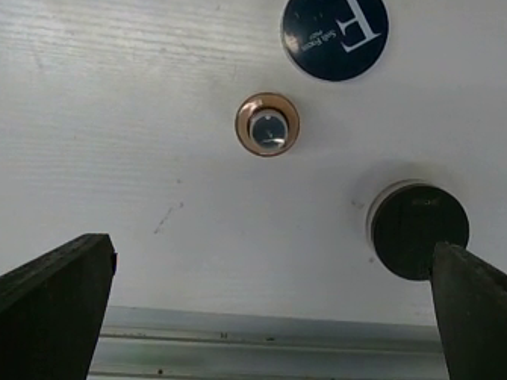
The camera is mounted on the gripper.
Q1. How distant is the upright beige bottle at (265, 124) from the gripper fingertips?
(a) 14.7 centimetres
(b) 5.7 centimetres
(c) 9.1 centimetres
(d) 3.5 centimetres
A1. (a) 14.7 centimetres

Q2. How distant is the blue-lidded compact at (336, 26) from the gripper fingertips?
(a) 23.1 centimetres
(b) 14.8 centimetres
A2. (a) 23.1 centimetres

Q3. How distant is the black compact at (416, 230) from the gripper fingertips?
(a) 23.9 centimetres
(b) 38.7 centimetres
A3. (a) 23.9 centimetres

